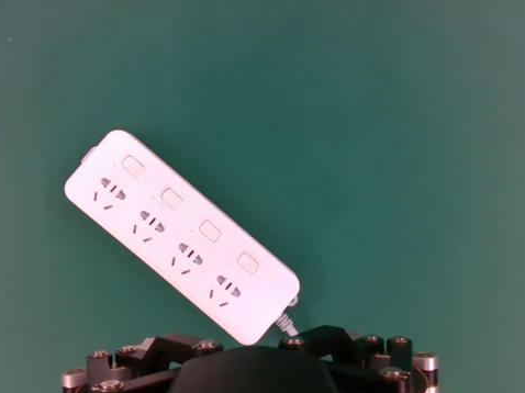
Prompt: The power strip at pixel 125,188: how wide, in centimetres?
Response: 7.4 cm

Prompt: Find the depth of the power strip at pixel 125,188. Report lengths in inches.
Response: 16.5 in

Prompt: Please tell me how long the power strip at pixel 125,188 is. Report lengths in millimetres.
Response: 210 mm

